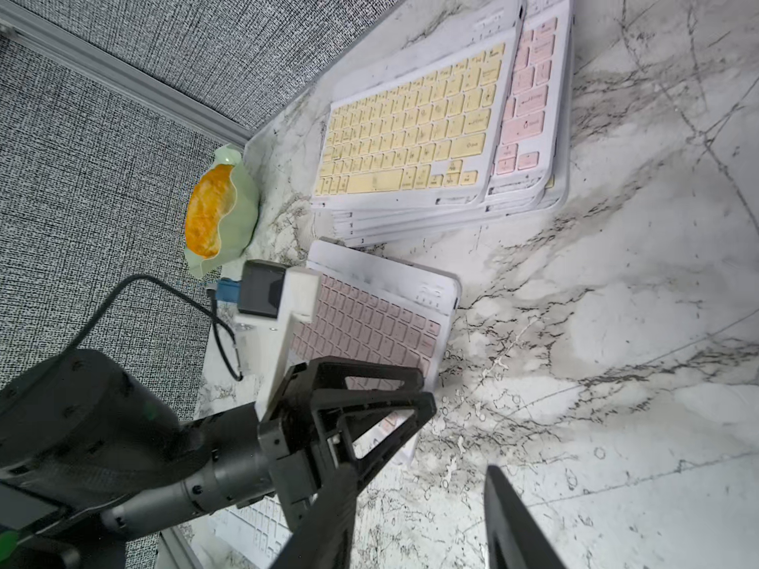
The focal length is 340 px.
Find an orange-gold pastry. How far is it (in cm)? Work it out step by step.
Position in the image: (210, 201)
Edge pixels: (188, 203), (226, 213)
Span in pixels = sqrt((226 - 188)**2 + (213 - 203)**2) = 39 px
Real span ~ 6.6 cm
Distance = focal length * real span / span in pixels = 340 * 6.6 / 39 = 57.5 cm
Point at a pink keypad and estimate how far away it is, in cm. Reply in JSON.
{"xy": [361, 327], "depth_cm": 35.3}
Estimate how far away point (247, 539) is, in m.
0.43
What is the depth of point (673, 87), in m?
0.20
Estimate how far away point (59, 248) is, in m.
0.59
